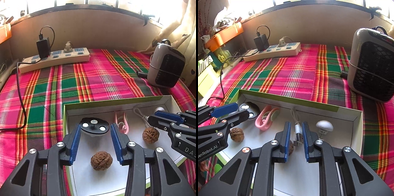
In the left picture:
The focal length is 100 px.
The spot at pixel x=90, y=54 lies at roughly 35.1 cm from the camera.
Along the camera's viewing axis, the spot at pixel x=122, y=92 is 22.1 cm out.
The scene depth at the power strip @ x=55, y=60 is 26.5 cm.
The range from the camera to the black round disc @ x=94, y=127 is 13.7 cm.
Comparing how far the spot at pixel x=62, y=122 and the spot at pixel x=52, y=37 are from the camera, the farther is the spot at pixel x=52, y=37.
Taking depth into account, the spot at pixel x=90, y=54 and the black round disc @ x=94, y=127 are 30.7 cm apart.
The depth of the spot at pixel x=91, y=145 is 13.7 cm.
